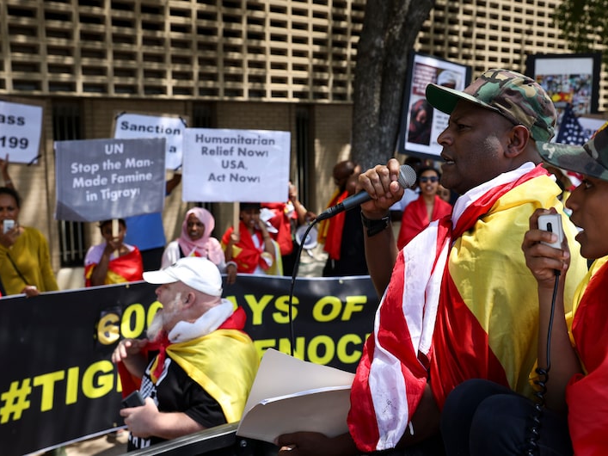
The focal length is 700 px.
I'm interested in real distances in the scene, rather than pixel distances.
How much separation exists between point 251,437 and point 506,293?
2.81ft

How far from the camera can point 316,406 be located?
1936 mm

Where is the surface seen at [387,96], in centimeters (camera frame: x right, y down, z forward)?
(104, -164, 875)

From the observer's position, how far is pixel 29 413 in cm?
392

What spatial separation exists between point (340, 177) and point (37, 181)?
4145 mm

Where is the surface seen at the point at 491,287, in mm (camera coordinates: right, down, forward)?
(463, 148, 1727)

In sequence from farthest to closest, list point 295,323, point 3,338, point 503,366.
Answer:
1. point 295,323
2. point 3,338
3. point 503,366

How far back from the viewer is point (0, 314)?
12.6ft

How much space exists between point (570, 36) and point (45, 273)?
12.1m

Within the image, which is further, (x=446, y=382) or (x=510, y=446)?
(x=446, y=382)

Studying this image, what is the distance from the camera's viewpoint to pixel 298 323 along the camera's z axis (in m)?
4.70

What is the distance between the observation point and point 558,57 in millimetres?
8651

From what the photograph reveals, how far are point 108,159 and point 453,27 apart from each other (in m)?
8.66

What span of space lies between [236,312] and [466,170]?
1531mm

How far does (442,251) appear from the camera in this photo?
184cm

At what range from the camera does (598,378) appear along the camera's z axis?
53.9 inches

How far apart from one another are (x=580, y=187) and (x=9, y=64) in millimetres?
7947

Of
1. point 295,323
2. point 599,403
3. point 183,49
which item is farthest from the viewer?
point 183,49

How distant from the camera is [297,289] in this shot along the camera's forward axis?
15.5 feet

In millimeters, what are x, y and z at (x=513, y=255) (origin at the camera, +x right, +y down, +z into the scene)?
(526, 70, 1751)

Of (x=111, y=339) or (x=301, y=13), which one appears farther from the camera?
(x=301, y=13)

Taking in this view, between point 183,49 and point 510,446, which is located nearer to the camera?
point 510,446

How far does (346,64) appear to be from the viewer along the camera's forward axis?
1111cm
